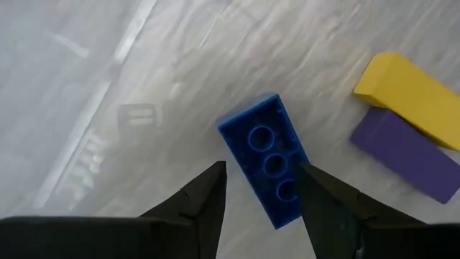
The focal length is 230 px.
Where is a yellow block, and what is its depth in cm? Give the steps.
Location: (395, 85)
Endpoints: (406, 120), (431, 77)
Size in pixels = sqrt((431 - 406)^2 + (120 - 77)^2) = 50 px
Actual size: about 2.5 cm
Depth = focal length * actual size / size in pixels = 230 * 2.5 / 50 = 11.5 cm
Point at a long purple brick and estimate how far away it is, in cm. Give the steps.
Location: (385, 137)
Endpoints: (397, 173), (423, 136)
Size in pixels = sqrt((423 - 397)^2 + (173 - 136)^2) = 45 px
Actual size: about 2.6 cm
Depth = focal length * actual size / size in pixels = 230 * 2.6 / 45 = 13.3 cm
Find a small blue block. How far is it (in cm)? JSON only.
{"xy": [264, 121], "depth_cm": 11.7}
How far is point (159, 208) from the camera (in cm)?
6.4
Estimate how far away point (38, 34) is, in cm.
10.7
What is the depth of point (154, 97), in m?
0.121
